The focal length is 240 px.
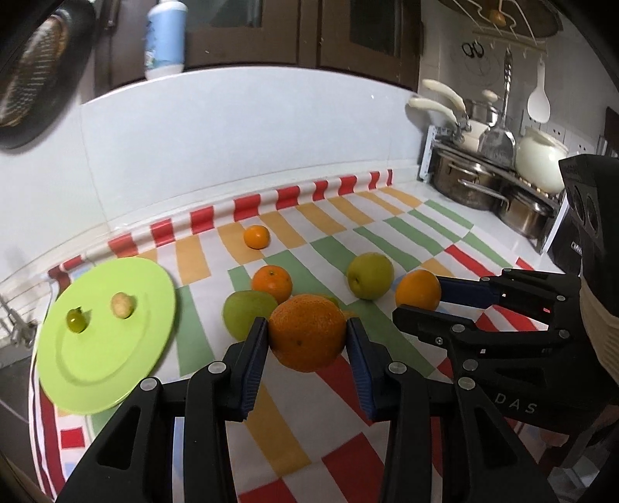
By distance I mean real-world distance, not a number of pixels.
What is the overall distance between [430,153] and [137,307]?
2.275ft

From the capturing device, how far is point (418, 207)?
0.434m

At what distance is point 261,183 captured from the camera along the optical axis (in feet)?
1.244

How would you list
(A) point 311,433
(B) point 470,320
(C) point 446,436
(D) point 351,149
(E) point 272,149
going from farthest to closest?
(D) point 351,149, (E) point 272,149, (A) point 311,433, (B) point 470,320, (C) point 446,436

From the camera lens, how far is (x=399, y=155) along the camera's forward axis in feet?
1.725

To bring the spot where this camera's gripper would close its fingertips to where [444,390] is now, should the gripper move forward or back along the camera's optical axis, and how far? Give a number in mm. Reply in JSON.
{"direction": "back", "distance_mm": 65}

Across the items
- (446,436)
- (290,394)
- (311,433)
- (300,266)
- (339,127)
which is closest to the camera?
(446,436)

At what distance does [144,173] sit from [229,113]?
0.151 m

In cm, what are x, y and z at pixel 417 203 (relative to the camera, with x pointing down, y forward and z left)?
(-12.3, 44.3, -22.7)

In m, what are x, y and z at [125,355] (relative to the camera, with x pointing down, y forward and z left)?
(0.090, 0.170, 0.178)

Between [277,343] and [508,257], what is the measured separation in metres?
0.432

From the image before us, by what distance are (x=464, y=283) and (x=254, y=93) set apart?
0.356 m

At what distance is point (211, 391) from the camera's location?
6.3cm

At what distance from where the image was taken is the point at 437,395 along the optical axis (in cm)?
6.4

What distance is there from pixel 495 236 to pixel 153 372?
0.606 m

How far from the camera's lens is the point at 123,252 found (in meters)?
0.281

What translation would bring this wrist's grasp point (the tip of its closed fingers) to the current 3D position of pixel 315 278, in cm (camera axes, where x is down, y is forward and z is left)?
(-1.8, 14.5, -1.0)

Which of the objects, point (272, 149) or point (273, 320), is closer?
point (273, 320)

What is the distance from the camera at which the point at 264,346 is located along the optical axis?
0.103 meters

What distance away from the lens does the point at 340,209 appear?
41.4cm

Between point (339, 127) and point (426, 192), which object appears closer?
point (339, 127)

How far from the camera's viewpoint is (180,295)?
0.243 metres

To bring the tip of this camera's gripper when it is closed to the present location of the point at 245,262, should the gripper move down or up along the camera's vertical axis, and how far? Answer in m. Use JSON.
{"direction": "up", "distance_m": 0.035}

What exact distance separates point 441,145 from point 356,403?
1.972ft

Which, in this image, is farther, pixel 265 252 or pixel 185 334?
pixel 265 252

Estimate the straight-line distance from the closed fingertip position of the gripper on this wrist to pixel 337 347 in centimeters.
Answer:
2.6

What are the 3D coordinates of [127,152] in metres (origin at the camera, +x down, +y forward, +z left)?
(-0.152, 0.230, 0.246)
